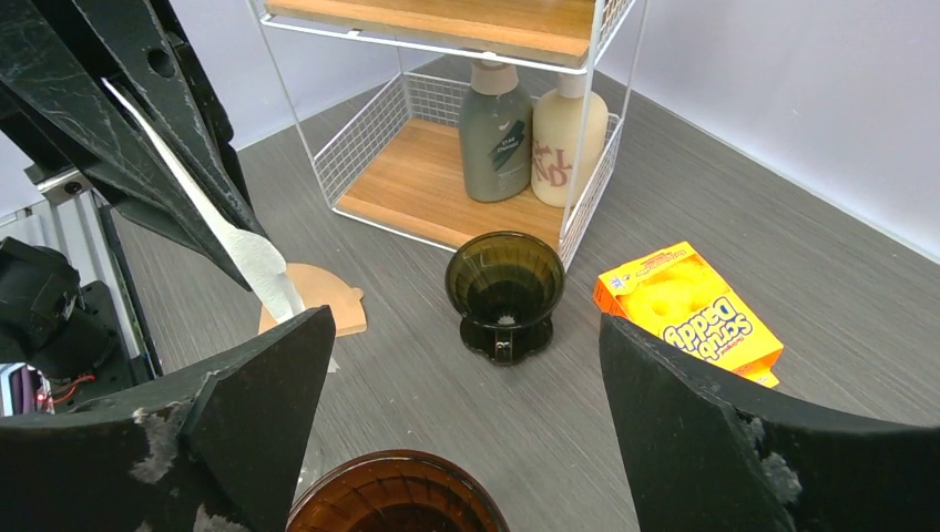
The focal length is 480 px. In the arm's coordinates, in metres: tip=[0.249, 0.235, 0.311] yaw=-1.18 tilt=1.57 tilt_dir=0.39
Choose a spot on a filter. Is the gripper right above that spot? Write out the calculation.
Filter: at (238, 249)
Spot straight below the gripper: (495, 528)
Gap right in the picture ≈ -0.077 m
Gap up in the picture ≈ 0.028 m
Picture right, in the arm's axes = (cos(yaw), sin(yaw)) = (cos(-1.18), sin(-1.18)) = (0.381, -0.925)
Picture up, in the arm's axes = (-sin(yaw), cos(yaw)) = (0.925, 0.381)
Move = gap right × picture right + gap up × picture up = -0.077 × (0.381, -0.925) + 0.028 × (0.925, 0.381) = (-0.003, 0.082) m
New position = tip + move = (0.249, 0.235) + (-0.003, 0.082) = (0.246, 0.317) m
Length of the move = √((-0.003)² + 0.082²) = 0.082 m
Lined up (within 0.02 m)? 0.082 ≥ 0.02, so no
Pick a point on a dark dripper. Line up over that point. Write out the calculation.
Dark dripper: at (504, 288)
Spot straight below the gripper: (495, 528)
Gap right in the picture ≈ 0.016 m
Gap up in the picture ≈ 0.211 m
Picture right, in the arm's axes = (cos(yaw), sin(yaw)) = (cos(-1.18), sin(-1.18)) = (0.381, -0.925)
Picture up, in the arm's axes = (-sin(yaw), cos(yaw)) = (0.925, 0.381)
Move = gap right × picture right + gap up × picture up = 0.016 × (0.381, -0.925) + 0.211 × (0.925, 0.381) = (0.201, 0.066) m
New position = tip + move = (0.249, 0.235) + (0.201, 0.066) = (0.450, 0.301) m
Length of the move = √(0.201² + 0.066²) = 0.212 m
Already lined up (within 0.02 m)? 0.212 ≥ 0.02, so no
